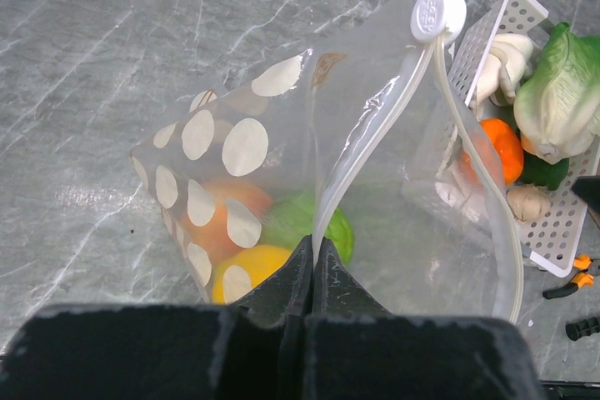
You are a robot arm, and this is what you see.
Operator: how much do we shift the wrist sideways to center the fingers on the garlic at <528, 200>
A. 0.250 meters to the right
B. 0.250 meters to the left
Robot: A
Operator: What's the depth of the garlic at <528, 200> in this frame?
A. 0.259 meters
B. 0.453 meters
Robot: B
